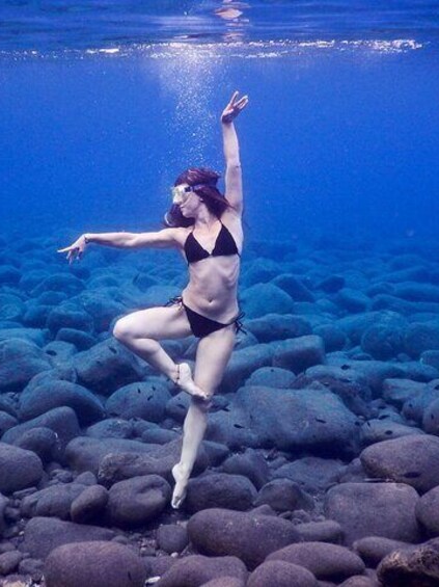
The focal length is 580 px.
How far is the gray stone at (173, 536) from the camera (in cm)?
507.4
